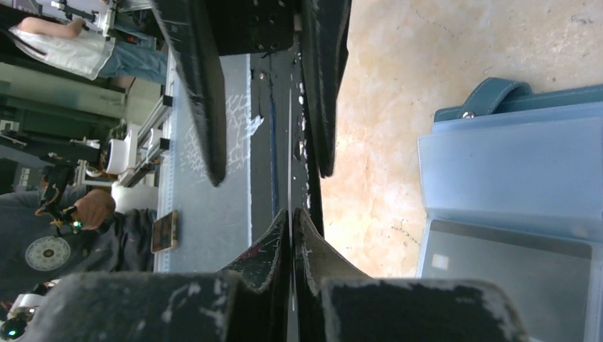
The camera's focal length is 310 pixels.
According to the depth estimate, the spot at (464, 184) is 19.7 cm from the camera.
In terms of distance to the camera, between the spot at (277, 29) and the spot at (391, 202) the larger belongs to the spot at (391, 202).
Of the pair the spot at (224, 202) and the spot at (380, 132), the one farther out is the spot at (224, 202).
